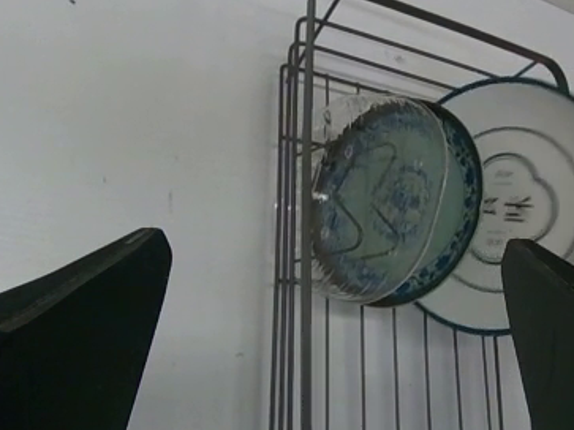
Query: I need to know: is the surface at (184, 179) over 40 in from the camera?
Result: no
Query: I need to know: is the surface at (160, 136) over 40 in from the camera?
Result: no
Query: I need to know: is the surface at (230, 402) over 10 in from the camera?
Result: yes
